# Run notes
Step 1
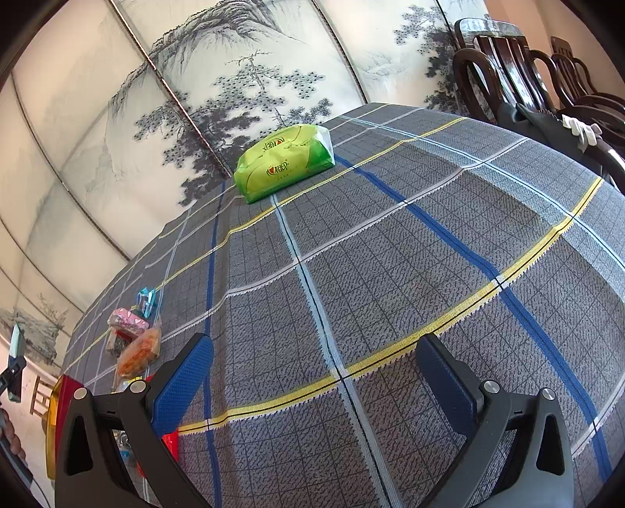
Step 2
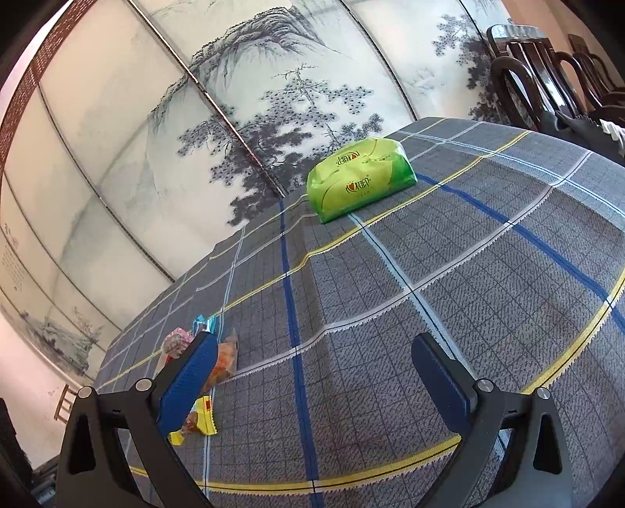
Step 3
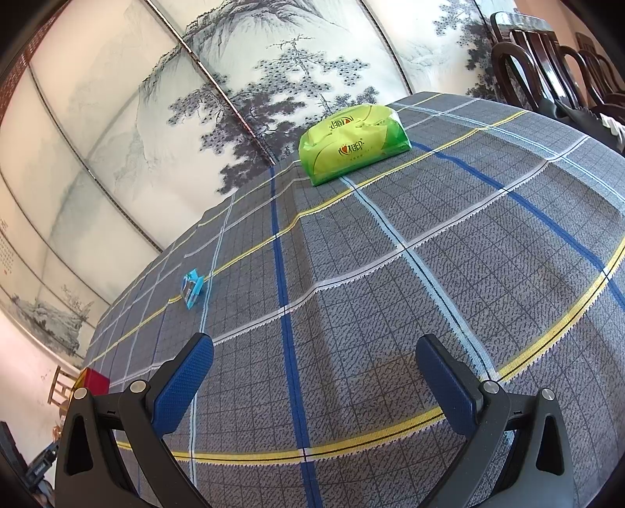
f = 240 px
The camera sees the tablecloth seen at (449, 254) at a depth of 14.1 centimetres.
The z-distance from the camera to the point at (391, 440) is 8.9 centimetres.
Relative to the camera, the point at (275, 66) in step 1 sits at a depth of 50.3 centimetres.
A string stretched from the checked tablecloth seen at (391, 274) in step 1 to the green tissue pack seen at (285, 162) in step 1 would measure 21.5 centimetres.
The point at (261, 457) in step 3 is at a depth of 11.0 centimetres.
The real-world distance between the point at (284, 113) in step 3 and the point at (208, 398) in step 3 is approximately 65.1 centimetres.
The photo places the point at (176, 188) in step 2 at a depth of 60.4 centimetres.
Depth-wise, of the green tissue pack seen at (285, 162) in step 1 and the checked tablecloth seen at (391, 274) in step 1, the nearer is the checked tablecloth.
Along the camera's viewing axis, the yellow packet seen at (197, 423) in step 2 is 16.2 centimetres out.
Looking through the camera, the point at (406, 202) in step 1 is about 19.4 centimetres away.
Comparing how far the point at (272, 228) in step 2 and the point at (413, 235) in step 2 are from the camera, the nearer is the point at (413, 235) in step 2.
